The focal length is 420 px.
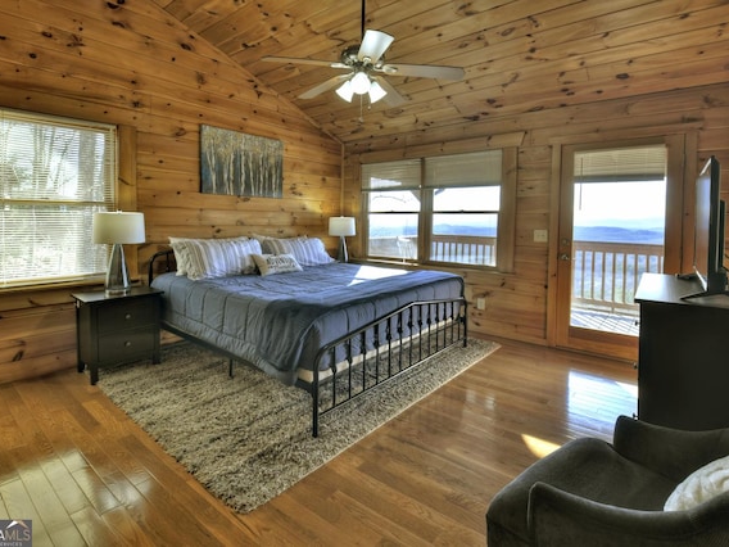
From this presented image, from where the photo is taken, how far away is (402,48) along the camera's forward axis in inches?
144

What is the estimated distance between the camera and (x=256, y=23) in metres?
3.85

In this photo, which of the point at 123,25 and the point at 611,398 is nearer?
the point at 611,398

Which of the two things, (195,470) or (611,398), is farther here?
(611,398)

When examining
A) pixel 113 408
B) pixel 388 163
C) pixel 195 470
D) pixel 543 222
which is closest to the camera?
pixel 195 470

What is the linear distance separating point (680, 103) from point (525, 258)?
5.94ft

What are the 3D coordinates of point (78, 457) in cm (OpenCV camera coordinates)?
(-152, 98, 220)

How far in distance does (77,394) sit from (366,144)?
4.27 meters

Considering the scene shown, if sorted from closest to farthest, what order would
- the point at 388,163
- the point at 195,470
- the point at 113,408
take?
the point at 195,470, the point at 113,408, the point at 388,163

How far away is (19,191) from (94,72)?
1176 mm

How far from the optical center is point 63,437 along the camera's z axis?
2.40m

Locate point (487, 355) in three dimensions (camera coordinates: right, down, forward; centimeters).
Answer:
(116, 77, 397)

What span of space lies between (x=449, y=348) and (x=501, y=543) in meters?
2.96

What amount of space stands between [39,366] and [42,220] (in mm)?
1186

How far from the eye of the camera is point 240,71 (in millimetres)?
4542

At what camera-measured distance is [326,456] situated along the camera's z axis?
2.24m

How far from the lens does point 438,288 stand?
12.0 ft

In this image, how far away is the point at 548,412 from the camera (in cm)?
280

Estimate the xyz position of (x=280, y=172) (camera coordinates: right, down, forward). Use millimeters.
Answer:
(-1025, -1226, 5065)

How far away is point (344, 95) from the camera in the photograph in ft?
9.26

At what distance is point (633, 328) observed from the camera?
4115 mm

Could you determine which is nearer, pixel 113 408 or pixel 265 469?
pixel 265 469

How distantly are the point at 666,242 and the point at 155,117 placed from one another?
474 centimetres
